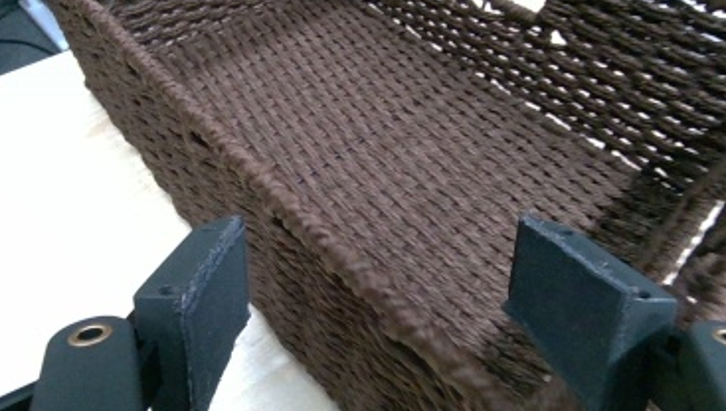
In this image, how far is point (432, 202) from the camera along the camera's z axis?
11.03 inches

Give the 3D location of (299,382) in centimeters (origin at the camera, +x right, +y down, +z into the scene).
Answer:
(-3.2, 8.9, 21.2)

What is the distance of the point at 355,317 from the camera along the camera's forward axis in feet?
0.42

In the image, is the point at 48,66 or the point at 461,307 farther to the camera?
the point at 48,66

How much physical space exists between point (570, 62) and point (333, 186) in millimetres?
192

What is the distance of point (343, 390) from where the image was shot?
18.1cm

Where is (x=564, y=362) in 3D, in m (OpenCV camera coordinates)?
(0.039, 0.030, 0.083)

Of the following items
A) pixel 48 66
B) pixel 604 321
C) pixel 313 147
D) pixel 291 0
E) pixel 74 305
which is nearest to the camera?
pixel 604 321

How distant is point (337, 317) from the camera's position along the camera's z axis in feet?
0.46

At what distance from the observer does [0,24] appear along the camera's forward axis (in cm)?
158.9

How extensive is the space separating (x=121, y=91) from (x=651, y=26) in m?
0.32

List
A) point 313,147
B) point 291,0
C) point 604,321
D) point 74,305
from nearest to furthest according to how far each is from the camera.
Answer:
point 604,321 < point 74,305 < point 313,147 < point 291,0

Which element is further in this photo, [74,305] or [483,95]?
[483,95]

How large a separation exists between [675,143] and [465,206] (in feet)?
0.47

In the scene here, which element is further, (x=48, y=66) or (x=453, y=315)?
(x=48, y=66)

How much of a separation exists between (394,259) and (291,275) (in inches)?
4.30

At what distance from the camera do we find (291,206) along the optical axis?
0.406 feet

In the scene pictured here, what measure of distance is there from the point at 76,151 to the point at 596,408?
33.8cm

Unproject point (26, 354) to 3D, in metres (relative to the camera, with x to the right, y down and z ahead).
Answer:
(-0.173, 0.077, 0.209)

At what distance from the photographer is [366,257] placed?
25.2 centimetres

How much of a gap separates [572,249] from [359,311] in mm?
62

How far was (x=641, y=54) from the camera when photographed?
0.29 metres

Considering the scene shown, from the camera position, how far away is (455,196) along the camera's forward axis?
0.931ft
